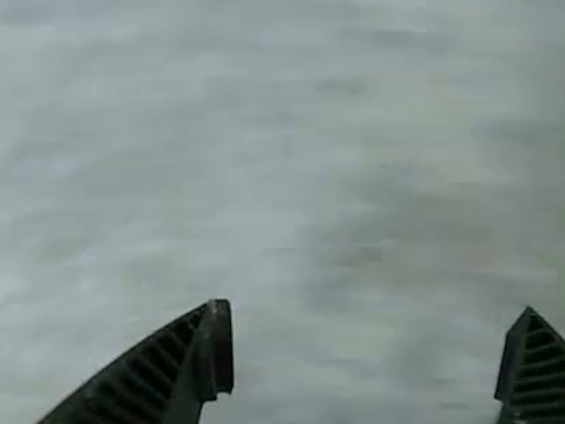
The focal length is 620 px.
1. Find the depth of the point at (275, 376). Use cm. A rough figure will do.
18
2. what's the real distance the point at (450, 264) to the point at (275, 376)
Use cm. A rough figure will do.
6
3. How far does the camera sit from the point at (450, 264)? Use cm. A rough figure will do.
18
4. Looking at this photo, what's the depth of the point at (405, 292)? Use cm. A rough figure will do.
18
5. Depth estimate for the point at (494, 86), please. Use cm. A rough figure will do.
16
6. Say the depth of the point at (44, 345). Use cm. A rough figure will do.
17
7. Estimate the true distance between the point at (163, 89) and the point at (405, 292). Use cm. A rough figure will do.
9
